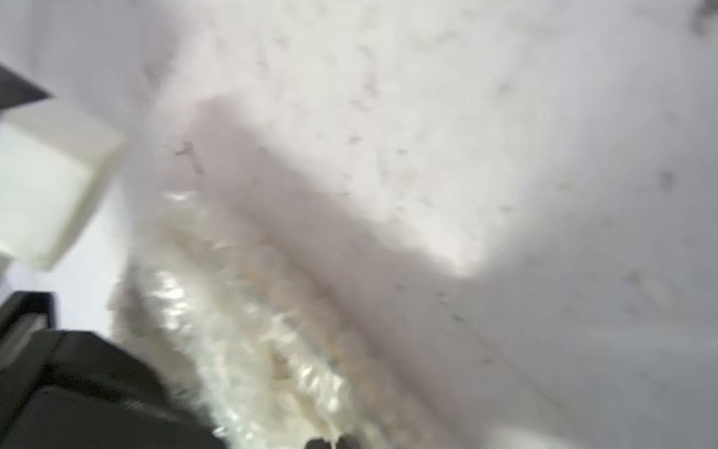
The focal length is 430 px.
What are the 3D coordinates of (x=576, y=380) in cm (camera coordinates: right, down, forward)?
(3.9, 2.6, 8.1)

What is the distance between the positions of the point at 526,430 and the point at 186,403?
93mm

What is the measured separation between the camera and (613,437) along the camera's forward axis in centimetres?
8.1

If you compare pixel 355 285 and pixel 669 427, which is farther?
pixel 355 285

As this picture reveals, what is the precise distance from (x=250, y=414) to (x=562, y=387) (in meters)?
0.07

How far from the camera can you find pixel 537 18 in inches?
2.46

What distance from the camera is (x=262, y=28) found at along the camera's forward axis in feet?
0.30

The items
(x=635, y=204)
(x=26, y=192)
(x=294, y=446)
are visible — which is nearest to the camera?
(x=635, y=204)

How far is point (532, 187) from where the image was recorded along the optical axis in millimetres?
72

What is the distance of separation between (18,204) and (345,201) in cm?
7.0

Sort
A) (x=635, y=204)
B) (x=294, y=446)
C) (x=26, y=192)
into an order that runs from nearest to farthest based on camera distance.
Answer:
(x=635, y=204)
(x=26, y=192)
(x=294, y=446)

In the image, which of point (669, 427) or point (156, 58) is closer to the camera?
point (669, 427)

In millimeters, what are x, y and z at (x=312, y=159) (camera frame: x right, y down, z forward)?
(-11, -14, 98)

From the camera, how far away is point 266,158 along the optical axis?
108mm

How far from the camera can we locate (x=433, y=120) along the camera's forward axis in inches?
3.05

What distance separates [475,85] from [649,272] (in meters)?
0.04

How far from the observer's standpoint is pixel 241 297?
10.6 centimetres

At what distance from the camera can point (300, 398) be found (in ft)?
0.35

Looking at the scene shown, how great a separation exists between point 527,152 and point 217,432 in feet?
0.35

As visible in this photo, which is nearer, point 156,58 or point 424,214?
point 424,214

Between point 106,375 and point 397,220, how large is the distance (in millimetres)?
96

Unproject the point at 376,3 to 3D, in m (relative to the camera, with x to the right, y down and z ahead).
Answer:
(0.003, -0.036, 0.075)

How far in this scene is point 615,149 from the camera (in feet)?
0.21
